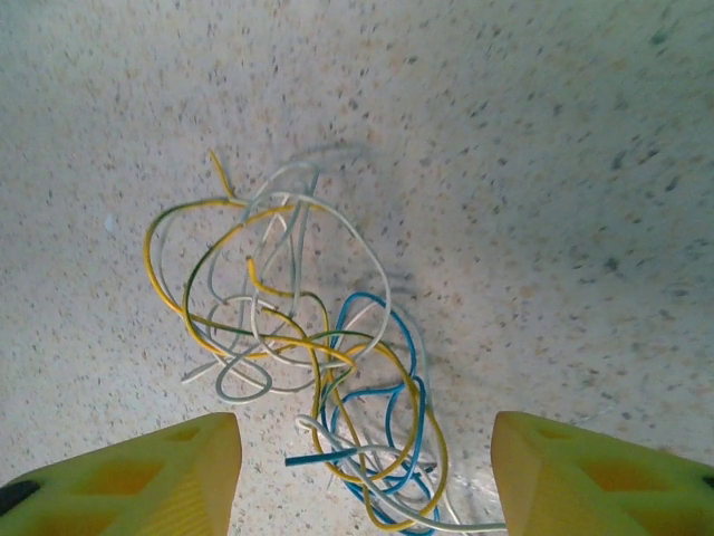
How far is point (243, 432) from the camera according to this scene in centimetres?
20.8

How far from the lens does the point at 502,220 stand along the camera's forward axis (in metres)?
0.150

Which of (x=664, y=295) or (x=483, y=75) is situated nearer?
(x=664, y=295)

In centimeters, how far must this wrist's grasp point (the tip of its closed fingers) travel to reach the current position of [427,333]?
7.6

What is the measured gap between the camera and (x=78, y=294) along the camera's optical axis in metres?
0.267

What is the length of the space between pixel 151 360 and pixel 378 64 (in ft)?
0.622

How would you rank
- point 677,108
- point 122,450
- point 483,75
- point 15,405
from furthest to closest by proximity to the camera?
point 15,405 → point 483,75 → point 677,108 → point 122,450

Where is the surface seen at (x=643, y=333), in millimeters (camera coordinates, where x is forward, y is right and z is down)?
(132, 87, 19)

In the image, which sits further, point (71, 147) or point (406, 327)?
point (71, 147)

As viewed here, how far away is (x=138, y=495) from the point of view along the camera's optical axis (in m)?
0.061

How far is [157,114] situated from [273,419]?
0.168m

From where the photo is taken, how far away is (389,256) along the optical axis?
0.170m

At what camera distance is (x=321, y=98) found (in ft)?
0.597

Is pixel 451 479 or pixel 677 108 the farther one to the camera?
pixel 451 479

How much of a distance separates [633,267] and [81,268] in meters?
0.285

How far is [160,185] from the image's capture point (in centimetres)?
23.0

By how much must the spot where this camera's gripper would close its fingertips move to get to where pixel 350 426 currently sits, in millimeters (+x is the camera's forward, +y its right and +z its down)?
(84, -5, 27)

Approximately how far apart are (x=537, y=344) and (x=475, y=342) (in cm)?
2.1

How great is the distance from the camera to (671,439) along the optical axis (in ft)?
0.424

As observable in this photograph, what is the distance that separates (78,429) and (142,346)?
0.086 m

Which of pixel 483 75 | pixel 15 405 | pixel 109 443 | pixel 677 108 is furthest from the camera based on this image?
pixel 15 405

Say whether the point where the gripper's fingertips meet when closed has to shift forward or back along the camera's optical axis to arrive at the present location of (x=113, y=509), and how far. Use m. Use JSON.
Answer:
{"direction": "back", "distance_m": 0.034}

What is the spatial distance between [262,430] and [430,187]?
0.133 meters

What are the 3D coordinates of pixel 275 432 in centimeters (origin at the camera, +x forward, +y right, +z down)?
(19.9, -3.8, 7.3)

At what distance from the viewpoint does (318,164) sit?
0.184m

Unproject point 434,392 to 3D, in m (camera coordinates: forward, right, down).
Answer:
(0.163, 0.028, 0.045)

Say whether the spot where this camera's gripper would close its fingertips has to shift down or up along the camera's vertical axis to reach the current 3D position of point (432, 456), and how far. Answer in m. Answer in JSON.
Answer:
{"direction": "down", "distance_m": 0.035}
